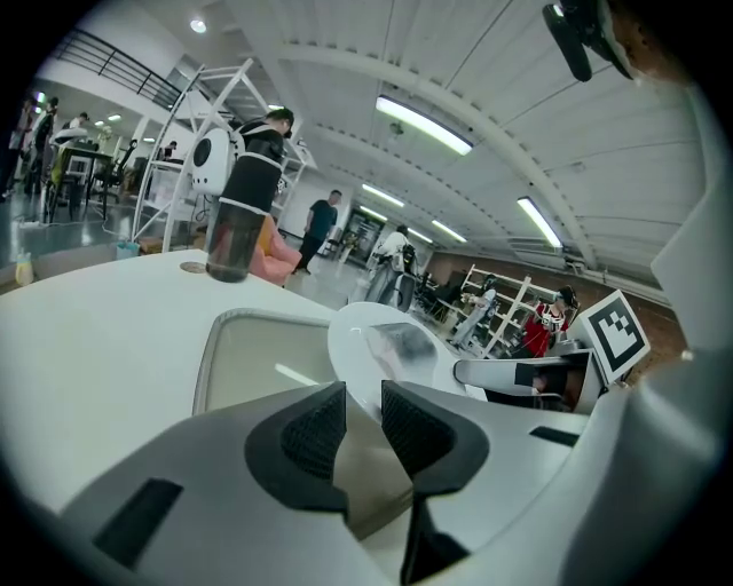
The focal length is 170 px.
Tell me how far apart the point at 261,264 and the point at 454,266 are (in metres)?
5.197

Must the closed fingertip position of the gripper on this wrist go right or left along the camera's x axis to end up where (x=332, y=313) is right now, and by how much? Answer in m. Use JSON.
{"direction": "left", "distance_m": 0.081}

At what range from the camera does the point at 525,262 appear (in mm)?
3570

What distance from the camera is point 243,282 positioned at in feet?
0.976

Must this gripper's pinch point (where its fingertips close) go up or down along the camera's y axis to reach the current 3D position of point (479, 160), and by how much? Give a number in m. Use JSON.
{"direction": "up", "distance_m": 2.114}

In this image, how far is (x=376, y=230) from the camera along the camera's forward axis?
5.137 meters

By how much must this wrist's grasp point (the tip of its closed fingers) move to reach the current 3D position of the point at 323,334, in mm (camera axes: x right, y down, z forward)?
(-77, 7, 153)

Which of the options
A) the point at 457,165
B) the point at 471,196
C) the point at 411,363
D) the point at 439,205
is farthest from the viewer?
the point at 439,205

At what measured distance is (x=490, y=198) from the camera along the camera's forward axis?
2707 mm

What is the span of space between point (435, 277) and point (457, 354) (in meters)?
2.864

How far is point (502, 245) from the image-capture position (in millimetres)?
3907

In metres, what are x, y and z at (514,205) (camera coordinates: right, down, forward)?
(2.719, -1.679, 2.422)

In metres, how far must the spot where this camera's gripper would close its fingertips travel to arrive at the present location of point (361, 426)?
0.079

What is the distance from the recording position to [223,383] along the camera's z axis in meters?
0.114

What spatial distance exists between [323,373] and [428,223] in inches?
219.23

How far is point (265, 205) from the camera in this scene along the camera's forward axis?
0.254 metres

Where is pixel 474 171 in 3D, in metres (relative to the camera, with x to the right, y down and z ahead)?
(1.786, -2.090, 2.256)

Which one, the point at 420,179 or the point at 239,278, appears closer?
the point at 239,278

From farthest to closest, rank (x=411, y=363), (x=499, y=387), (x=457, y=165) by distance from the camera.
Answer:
(x=457, y=165) > (x=411, y=363) > (x=499, y=387)

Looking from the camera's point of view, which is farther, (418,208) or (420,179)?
(418,208)

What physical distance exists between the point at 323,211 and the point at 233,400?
3.333 m

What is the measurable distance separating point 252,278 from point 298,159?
301.7cm

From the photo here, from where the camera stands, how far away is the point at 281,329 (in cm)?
22.6

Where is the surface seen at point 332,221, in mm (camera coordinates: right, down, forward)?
(-662, -1420, 3117)

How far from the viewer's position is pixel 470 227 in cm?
434.4

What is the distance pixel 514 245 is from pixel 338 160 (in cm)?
505.9

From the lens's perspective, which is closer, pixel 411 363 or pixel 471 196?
pixel 411 363
